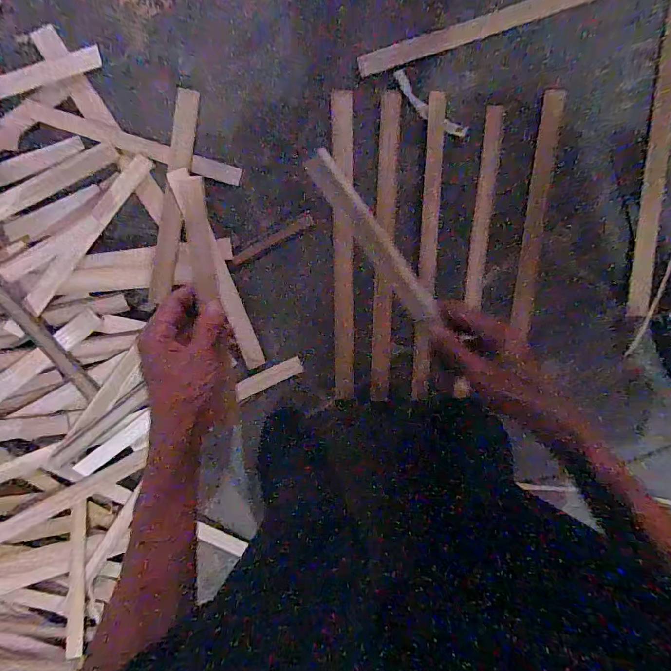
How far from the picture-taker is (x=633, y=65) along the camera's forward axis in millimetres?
389

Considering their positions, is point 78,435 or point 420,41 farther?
point 78,435

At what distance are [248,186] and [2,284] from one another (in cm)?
27.0

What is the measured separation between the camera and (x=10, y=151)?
39.6 centimetres

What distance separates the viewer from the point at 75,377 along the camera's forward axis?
427 millimetres

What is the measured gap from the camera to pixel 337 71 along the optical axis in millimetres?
394

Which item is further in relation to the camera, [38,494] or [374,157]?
[38,494]

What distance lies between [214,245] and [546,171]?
37.3 centimetres

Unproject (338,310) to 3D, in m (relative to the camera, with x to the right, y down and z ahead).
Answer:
(0.004, -0.028, 0.441)

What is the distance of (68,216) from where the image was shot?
409 mm

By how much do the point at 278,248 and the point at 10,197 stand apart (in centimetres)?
28.1

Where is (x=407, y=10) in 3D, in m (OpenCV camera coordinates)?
(0.073, -0.329, 0.386)

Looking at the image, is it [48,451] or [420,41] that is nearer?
[420,41]

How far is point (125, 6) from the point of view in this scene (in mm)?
401

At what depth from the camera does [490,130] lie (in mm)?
408

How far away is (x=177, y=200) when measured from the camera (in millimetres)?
419

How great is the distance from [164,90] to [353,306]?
1.010 ft

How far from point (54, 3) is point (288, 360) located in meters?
0.45

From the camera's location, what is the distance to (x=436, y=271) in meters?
0.42

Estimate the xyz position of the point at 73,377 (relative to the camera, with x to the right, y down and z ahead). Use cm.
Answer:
(-29.3, 4.7, 42.6)

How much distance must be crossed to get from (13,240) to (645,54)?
674mm
